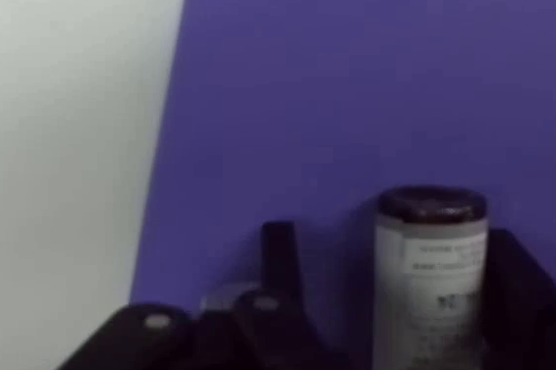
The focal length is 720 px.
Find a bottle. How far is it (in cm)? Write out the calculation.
Position in the image: (430, 304)
Opposite edges: (373, 307), (480, 308)
Size in pixels = sqrt((480 - 373)^2 + (308 - 307)^2) = 107 px
Real size ≈ 2.3 cm
Distance from the camera = focal length * real size / size in pixels = 720 * 2.3 / 107 = 15.5 cm
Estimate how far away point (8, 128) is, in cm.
16.7
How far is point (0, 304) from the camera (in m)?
0.174
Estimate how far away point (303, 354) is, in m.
0.104
